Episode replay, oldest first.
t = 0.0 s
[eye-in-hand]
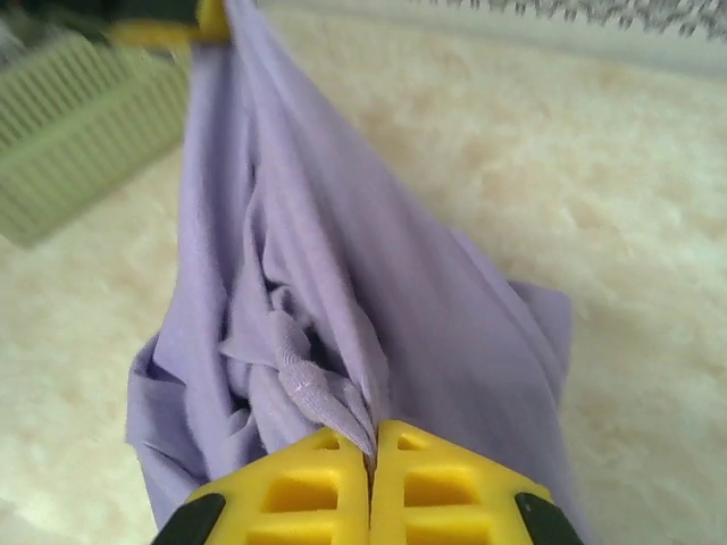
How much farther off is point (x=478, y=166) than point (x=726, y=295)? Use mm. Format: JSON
{"result_mm": 118}
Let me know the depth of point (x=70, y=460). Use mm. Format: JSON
{"result_mm": 315}
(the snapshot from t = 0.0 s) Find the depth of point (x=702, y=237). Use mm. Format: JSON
{"result_mm": 352}
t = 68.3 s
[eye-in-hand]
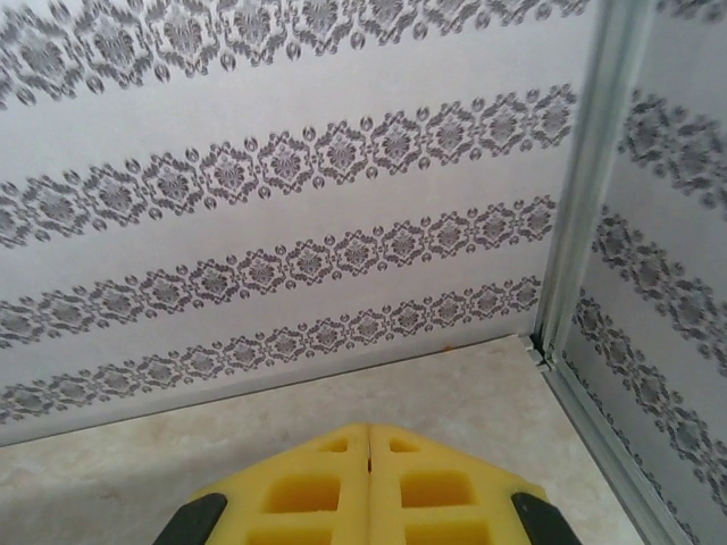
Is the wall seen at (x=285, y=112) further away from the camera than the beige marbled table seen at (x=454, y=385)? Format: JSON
{"result": false}
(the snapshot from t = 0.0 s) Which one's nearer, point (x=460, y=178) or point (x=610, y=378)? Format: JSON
{"result": "point (x=610, y=378)"}
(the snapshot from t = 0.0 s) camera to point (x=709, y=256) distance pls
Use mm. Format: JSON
{"result_mm": 342}
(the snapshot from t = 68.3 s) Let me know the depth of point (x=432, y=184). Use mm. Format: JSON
{"result_mm": 516}
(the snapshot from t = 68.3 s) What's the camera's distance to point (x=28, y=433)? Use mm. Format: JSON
{"result_mm": 639}
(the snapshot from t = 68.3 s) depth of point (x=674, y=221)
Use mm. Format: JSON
{"result_mm": 422}
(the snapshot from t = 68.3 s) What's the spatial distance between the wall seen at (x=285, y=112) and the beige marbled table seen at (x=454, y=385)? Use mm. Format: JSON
{"result_mm": 425}
